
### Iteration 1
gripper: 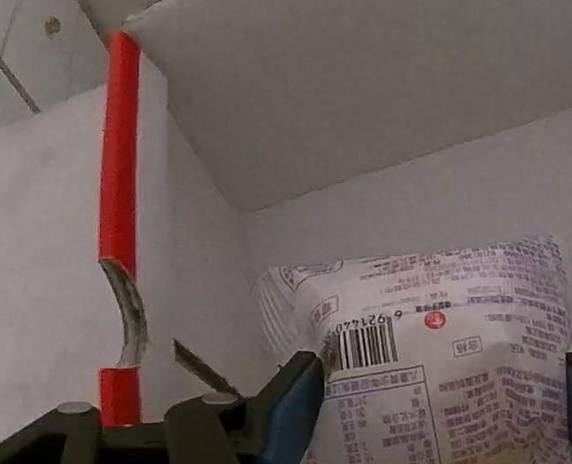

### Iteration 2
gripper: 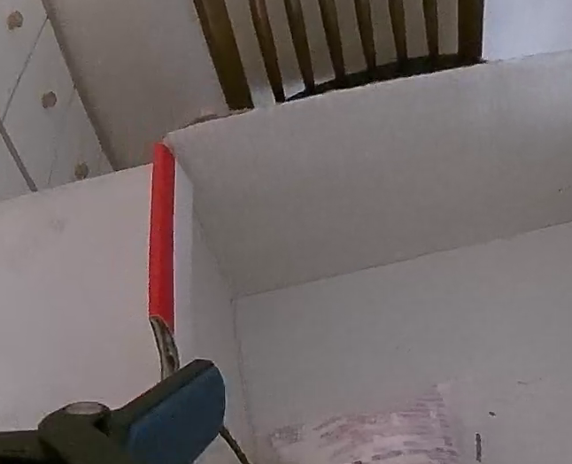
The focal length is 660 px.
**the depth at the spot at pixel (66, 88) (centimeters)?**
100.6 cm

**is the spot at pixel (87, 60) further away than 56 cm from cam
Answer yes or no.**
Yes

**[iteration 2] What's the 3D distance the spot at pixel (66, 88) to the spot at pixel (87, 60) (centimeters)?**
7.3 cm

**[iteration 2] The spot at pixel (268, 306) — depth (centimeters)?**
33.7 cm

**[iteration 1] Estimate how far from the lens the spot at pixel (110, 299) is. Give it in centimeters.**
28.8 cm

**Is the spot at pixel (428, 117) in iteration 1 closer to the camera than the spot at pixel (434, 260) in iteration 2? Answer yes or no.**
Yes

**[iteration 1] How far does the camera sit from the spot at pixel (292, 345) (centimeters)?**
15.3 cm

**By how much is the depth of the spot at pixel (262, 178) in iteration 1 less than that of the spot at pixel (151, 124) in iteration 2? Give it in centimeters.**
88.5 cm

